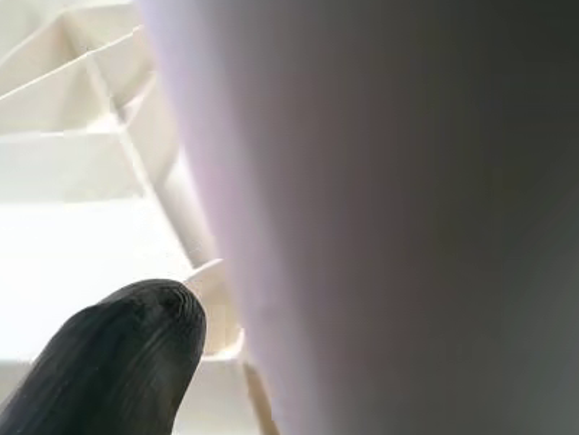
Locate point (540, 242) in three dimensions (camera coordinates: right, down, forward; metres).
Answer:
(0.022, 0.002, 0.049)

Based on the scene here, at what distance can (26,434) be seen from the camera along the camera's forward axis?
0.195 feet

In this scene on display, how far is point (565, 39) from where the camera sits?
0.132ft

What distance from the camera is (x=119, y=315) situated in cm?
7.4

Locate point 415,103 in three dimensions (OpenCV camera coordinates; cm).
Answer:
(0.9, -0.9, 4.3)

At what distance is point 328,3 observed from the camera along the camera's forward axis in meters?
0.049

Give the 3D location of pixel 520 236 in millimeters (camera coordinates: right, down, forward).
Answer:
(20, 2, 49)

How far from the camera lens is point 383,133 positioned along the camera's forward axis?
0.044 metres

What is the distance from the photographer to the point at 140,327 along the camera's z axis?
0.074m

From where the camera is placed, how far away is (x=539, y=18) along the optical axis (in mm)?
40

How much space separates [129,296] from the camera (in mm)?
81

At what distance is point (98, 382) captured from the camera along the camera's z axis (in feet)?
0.216
